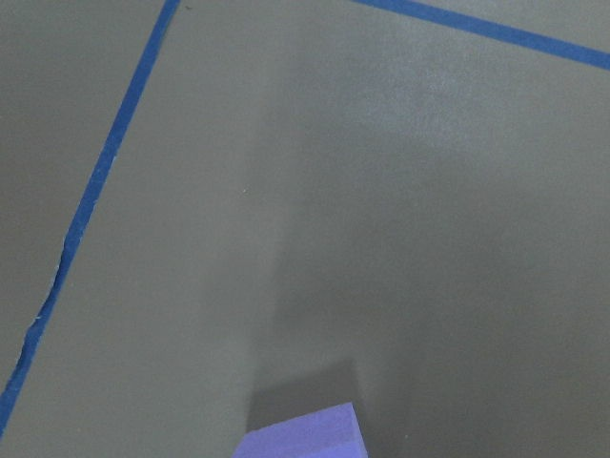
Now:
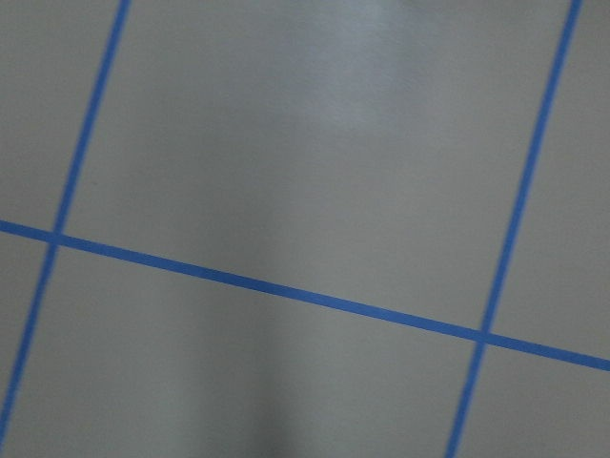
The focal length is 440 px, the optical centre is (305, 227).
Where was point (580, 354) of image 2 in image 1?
out of view
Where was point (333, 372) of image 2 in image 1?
[554, 150]
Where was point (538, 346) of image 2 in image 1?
out of view
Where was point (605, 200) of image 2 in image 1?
out of view
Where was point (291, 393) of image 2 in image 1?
[484, 176]
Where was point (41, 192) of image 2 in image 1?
out of view
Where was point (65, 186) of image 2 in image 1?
out of view
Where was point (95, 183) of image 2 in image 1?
out of view
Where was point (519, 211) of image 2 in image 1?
out of view
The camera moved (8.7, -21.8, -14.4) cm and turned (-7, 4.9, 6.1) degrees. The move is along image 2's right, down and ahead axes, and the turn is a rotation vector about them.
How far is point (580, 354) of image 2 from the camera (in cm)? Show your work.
In image 1: out of view, so can't triangulate
Depth ≈ 39.7 cm
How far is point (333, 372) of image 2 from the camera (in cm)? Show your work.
In image 1: (554, 150)
Lens distortion: small
Without the rotation = (554, 150) rotated by (7, -4.9, -6.1) degrees = (501, 74)
Disparity in y = 74 - 372 = -298 px
Pixels from centre = 74 - 227 = -153 px
Depth = (focal length × move down - pixels from centre × move ahead) / disparity = (440 × (-21.8) - (-153) × (-14.4)) / (-298) = (-9592 - 2203.2) / (-298) = -11795.2 / (-298) = 39.6 cm
